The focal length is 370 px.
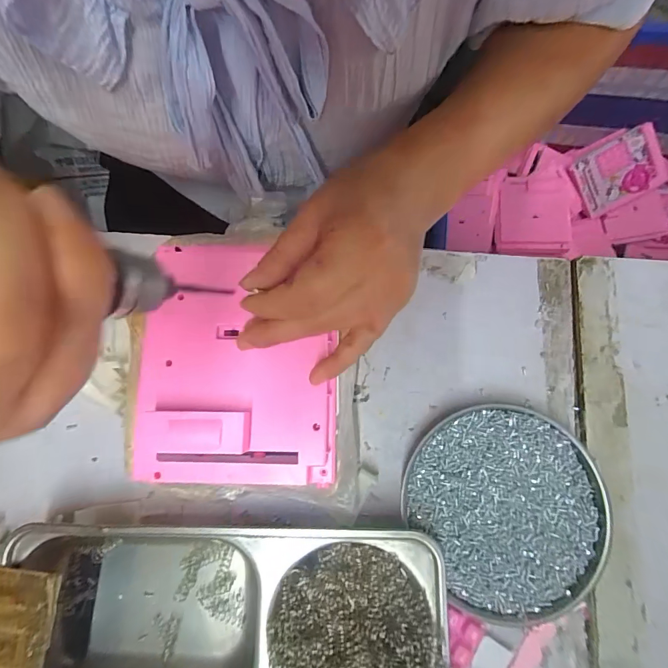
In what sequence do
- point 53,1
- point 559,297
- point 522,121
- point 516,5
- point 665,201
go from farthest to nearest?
1. point 665,201
2. point 559,297
3. point 522,121
4. point 516,5
5. point 53,1

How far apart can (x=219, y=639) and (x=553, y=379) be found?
30.6 cm

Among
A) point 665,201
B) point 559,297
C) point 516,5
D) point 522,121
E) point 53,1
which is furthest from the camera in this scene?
point 665,201

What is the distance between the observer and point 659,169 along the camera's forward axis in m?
0.764

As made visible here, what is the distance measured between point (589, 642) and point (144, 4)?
0.452 meters

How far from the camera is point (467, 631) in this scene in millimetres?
252

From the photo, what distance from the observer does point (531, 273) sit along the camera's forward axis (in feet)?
1.010

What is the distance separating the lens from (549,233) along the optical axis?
2.297 feet

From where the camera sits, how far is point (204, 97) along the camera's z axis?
183 mm

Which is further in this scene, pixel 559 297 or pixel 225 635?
pixel 559 297

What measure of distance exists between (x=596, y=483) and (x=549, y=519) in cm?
4.2

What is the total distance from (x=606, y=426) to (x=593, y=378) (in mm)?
36

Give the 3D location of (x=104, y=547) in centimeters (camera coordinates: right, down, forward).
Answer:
(-16.3, 15.1, 26.4)

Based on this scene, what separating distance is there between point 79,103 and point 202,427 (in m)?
0.198

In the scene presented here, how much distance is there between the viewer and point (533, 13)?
22.0 cm

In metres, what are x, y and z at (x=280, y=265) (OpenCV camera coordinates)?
(-0.028, -0.036, 0.195)

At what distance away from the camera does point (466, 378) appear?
0.963ft

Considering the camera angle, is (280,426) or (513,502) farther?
(513,502)

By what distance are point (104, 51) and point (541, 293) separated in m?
0.324

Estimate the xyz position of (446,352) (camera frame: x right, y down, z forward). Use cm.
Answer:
(9.0, 1.5, 29.7)

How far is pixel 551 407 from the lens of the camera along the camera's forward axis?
28.5 centimetres

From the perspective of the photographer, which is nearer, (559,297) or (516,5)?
(516,5)

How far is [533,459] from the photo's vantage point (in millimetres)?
258
